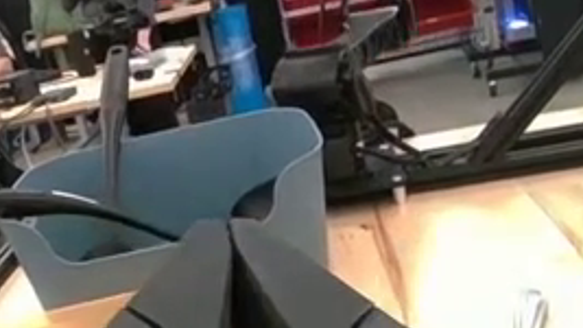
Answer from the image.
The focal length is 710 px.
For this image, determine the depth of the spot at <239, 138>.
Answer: Roughly 70.4 centimetres.
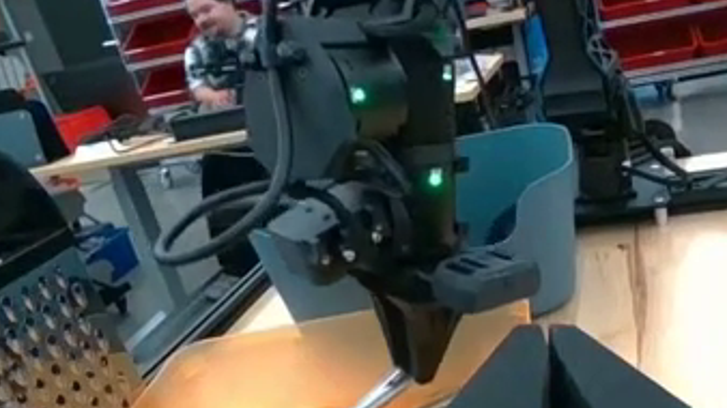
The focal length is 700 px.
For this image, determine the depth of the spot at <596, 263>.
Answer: Roughly 61.7 centimetres.
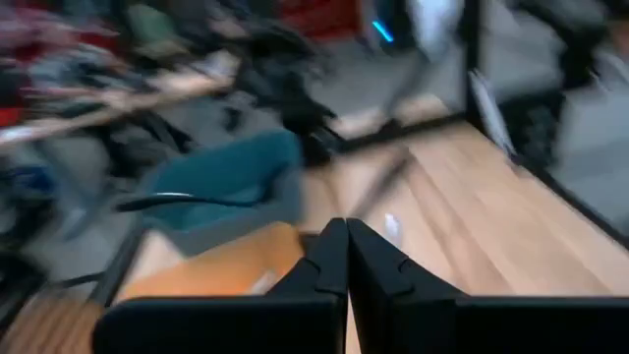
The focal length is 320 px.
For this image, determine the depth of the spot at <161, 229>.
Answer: Roughly 48.7 centimetres.
